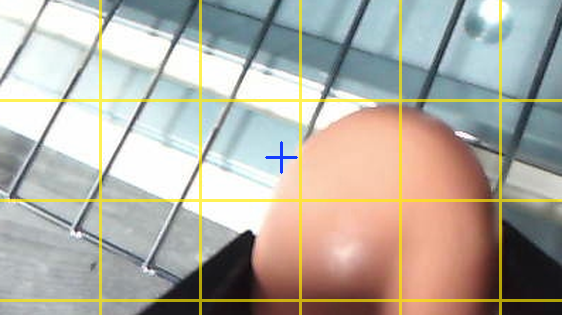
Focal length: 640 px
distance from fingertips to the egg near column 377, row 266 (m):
0.034
